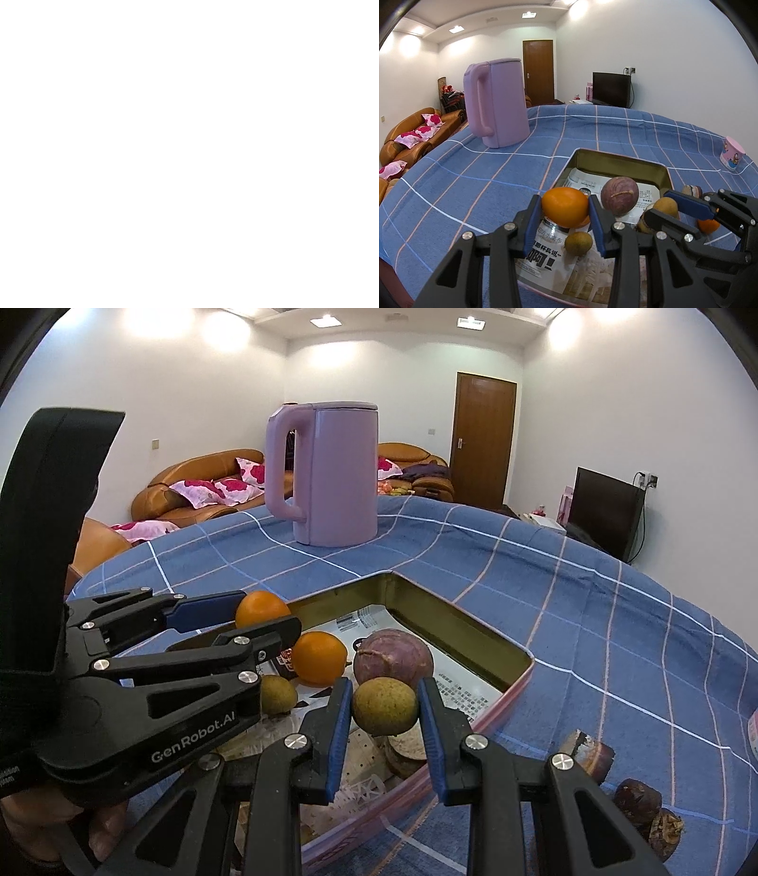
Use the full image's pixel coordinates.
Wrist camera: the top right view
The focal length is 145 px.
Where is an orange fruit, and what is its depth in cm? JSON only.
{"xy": [565, 209], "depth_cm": 10.3}
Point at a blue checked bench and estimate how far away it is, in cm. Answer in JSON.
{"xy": [478, 180], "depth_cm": 22.4}
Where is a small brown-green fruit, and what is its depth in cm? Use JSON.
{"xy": [578, 243], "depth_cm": 12.1}
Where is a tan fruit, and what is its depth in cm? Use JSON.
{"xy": [665, 207], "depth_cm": 9.9}
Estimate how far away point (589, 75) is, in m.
2.225
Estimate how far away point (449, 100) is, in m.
2.551
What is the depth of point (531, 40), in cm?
292.1
